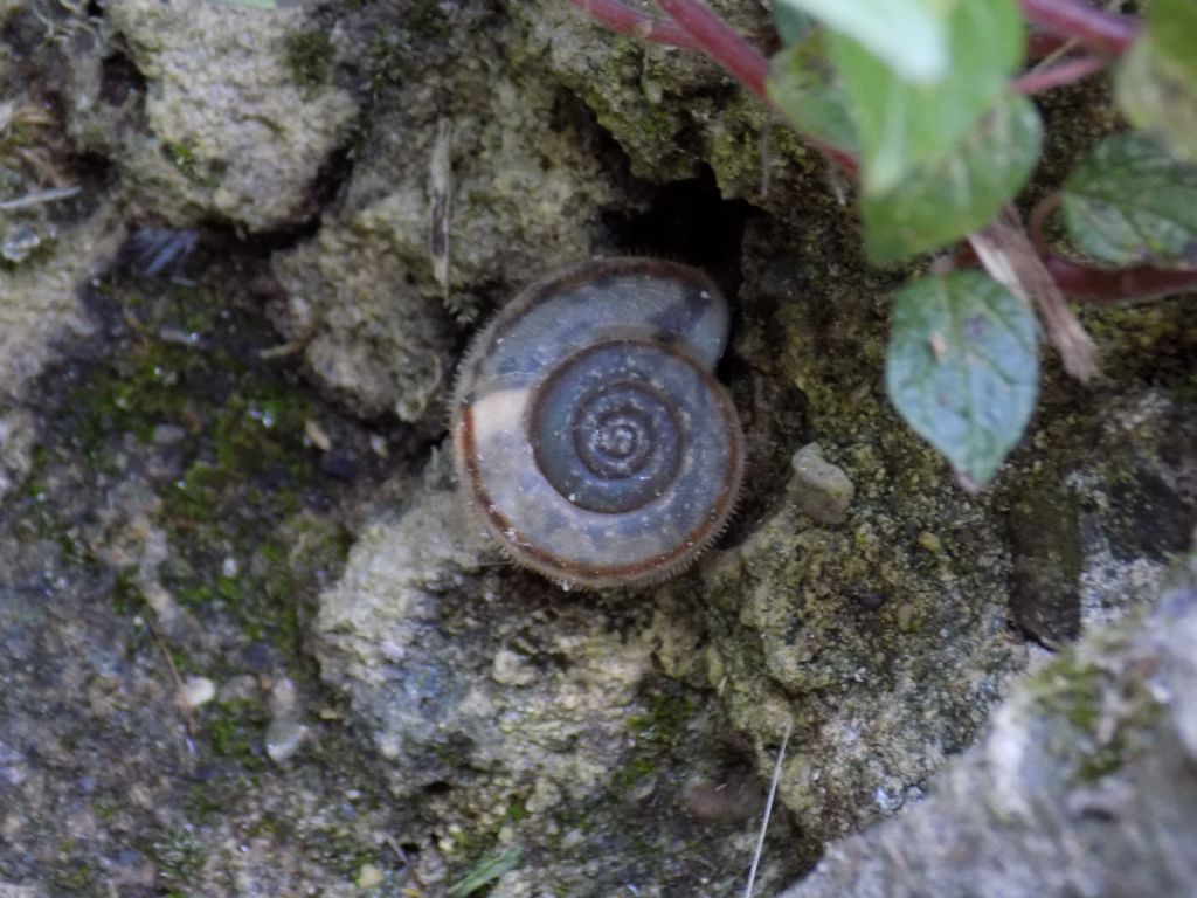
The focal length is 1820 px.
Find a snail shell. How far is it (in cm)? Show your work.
Pixel: (601, 422)
Edges: (582, 586), (620, 260)
Size in the image = sqrt((620 - 582)^2 + (586 - 260)^2) = 328 px
Real size ≈ 1.3 cm
Depth = focal length * real size / size in the image = 1820 * 1.3 / 328 = 7.2 cm
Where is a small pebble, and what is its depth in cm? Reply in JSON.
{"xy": [821, 487], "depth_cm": 6.8}
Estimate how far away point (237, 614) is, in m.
0.08
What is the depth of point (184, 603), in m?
0.08
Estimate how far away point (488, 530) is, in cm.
7.4
